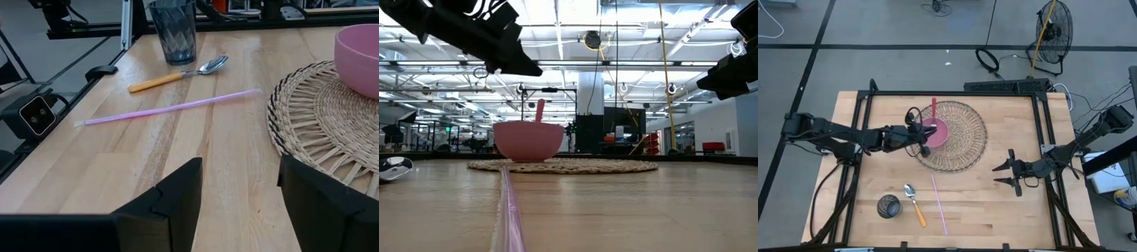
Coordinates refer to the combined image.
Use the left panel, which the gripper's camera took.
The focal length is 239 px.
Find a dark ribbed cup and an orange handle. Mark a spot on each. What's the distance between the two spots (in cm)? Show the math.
Dark ribbed cup: pixel (172, 21), depth ≈ 43.7 cm
Orange handle: pixel (178, 75), depth ≈ 43.8 cm
Difference in the image plane ≈ 10.1 cm
Depth difference = 43.8 - 43.7 = 0.1 cm
Distance = sqrt(difference in the image plane^2 + depth difference^2) = sqrt(10.1^2 + 0.1^2) = 10.1 cm
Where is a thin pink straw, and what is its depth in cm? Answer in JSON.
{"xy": [170, 107], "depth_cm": 36.5}
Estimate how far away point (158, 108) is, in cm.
36.9
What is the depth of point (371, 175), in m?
0.24
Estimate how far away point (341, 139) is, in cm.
28.2
